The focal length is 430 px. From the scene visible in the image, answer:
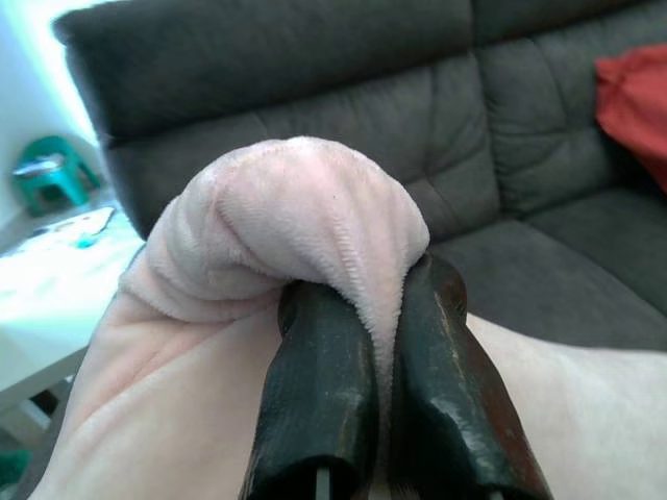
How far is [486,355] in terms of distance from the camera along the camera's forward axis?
0.06 meters

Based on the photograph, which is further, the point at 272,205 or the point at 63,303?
the point at 63,303

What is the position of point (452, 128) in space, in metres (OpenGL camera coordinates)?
(0.214, 0.215, -0.768)

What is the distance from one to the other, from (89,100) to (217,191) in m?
0.72

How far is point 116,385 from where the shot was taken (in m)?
0.11

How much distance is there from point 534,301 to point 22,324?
1.17 metres

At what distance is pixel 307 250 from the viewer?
69mm

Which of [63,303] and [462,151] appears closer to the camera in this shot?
[462,151]

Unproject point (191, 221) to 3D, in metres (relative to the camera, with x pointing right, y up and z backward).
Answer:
(-0.029, 0.005, -0.084)

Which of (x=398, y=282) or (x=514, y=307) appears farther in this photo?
(x=514, y=307)

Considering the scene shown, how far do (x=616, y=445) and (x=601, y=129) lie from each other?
84.4 centimetres

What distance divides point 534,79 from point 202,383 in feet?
2.83

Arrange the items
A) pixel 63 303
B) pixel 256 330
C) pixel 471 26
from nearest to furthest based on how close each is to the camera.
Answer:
pixel 256 330
pixel 471 26
pixel 63 303

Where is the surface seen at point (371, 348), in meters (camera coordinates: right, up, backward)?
(0.005, -0.015, -0.063)

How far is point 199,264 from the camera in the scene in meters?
0.09

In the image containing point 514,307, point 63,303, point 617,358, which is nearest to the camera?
point 617,358

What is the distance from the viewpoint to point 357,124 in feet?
2.35

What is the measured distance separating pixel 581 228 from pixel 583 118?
0.739 feet

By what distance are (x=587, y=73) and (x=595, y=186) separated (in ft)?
0.70

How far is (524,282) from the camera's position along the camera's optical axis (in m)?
0.60

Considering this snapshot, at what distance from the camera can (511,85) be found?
0.79 m

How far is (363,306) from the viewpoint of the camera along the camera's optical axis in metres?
0.07

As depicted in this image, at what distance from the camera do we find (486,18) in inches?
30.09
